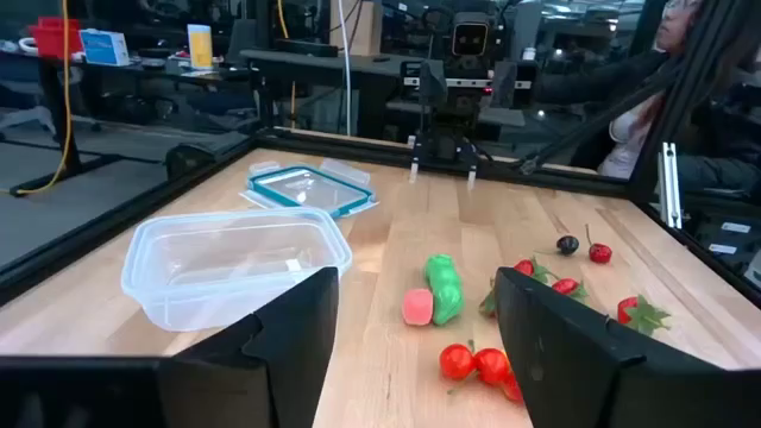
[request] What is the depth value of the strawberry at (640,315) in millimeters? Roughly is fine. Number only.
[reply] 346
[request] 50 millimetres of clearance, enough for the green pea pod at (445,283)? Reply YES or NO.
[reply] YES
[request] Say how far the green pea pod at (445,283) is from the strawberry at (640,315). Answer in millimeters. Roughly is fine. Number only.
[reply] 179
